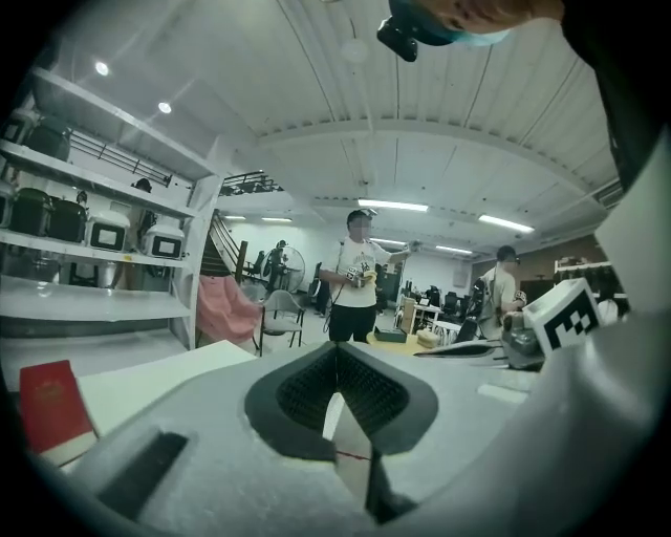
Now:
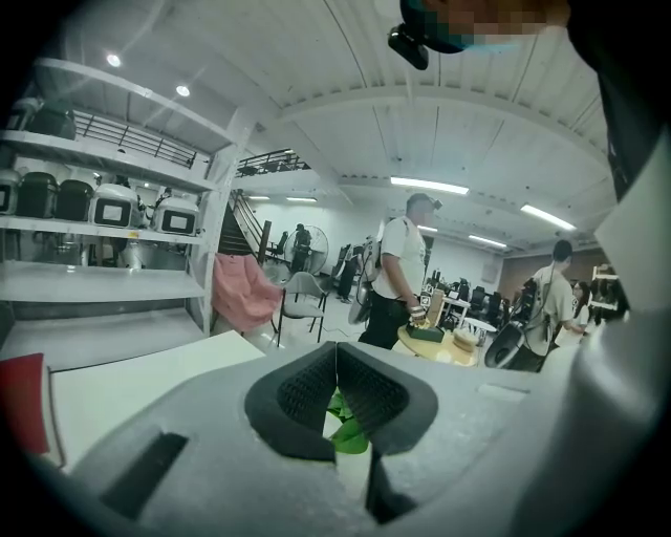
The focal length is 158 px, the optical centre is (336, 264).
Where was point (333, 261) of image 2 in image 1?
[310, 278]
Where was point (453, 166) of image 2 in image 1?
[414, 186]
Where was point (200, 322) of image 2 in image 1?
[186, 341]
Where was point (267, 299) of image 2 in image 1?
[248, 317]
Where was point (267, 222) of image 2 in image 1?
[244, 242]
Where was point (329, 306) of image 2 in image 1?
[307, 321]
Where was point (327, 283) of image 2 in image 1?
[305, 300]
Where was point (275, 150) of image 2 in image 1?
[251, 171]
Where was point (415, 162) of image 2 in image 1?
[380, 184]
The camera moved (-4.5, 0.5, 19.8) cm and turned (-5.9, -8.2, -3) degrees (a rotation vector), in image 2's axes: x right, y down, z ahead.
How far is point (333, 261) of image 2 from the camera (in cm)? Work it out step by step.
Same point in image 1: (310, 278)
Lens distortion: small
Without the rotation = (310, 278) rotated by (5.9, 8.2, 3) degrees = (333, 261)
Disparity in x = 333 - 333 = 0 px, too small to triangulate
Depth by eye ≈ 470.4 cm
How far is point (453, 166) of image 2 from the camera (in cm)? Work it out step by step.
Same point in image 1: (414, 186)
Lens distortion: too large to triangulate
Depth by eye ≈ 194.3 cm
